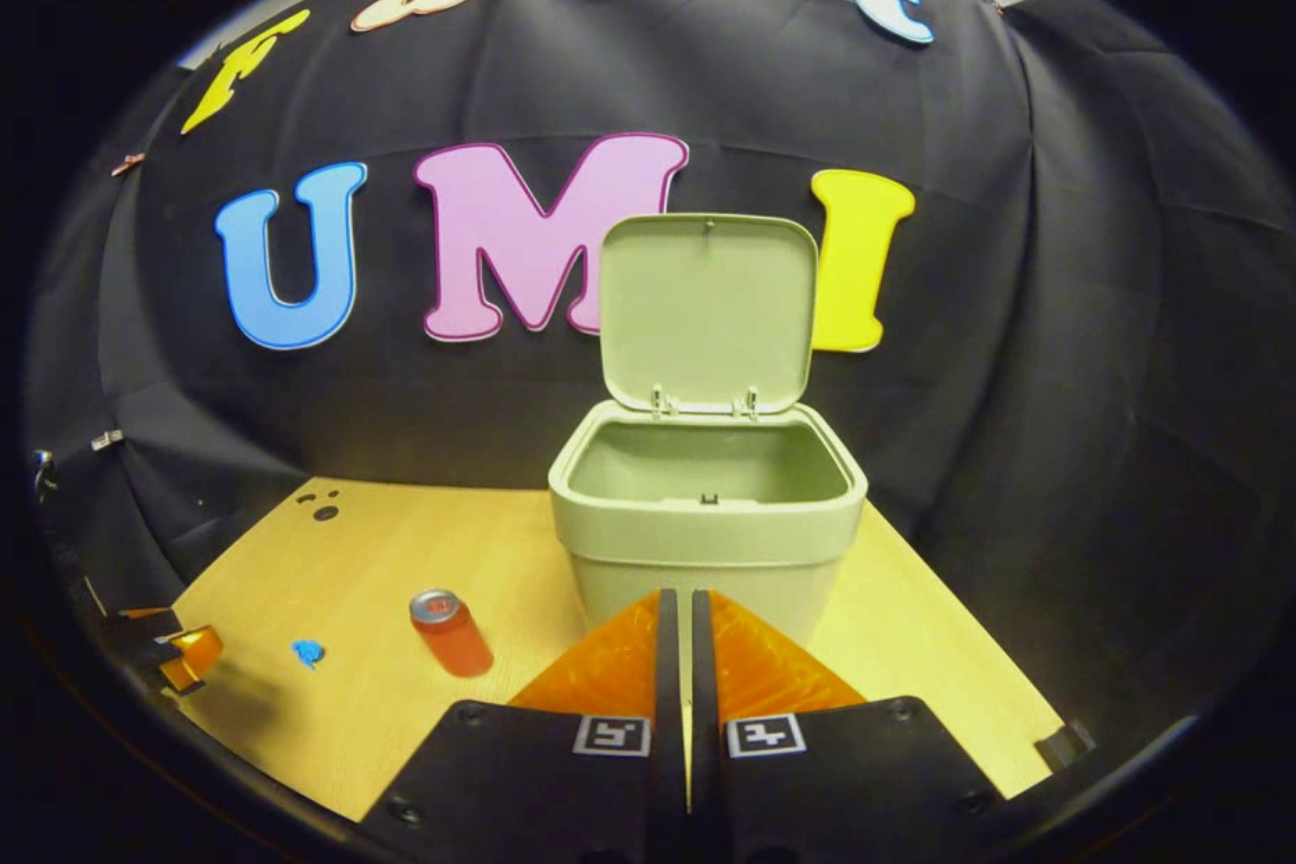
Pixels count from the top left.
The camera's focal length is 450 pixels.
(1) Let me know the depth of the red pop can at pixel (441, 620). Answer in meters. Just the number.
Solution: 0.316
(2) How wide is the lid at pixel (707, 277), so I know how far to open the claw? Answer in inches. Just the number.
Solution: 7.4
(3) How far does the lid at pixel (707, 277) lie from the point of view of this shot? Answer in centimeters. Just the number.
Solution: 36.5
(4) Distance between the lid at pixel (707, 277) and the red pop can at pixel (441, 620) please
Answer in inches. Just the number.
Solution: 16.5
